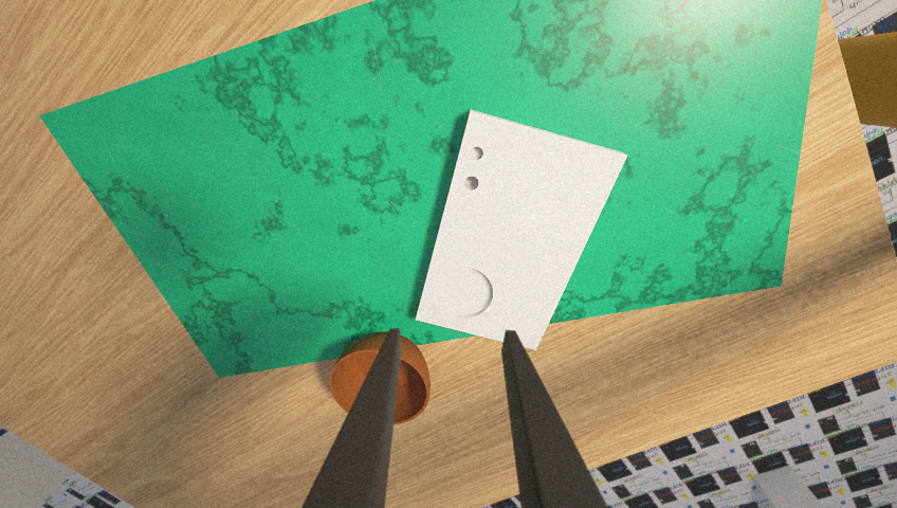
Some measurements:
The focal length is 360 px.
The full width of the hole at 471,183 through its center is 0.011 m.
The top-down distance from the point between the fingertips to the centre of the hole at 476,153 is 0.040 m.
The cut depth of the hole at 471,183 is 0.011 m.
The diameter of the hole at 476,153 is 0.009 m.
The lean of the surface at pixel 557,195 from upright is 90°.
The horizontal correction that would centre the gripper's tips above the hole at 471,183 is 0.017 m.
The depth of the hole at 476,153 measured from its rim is 0.006 m.
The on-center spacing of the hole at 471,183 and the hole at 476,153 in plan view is 0.022 m.
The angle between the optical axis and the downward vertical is 26°.
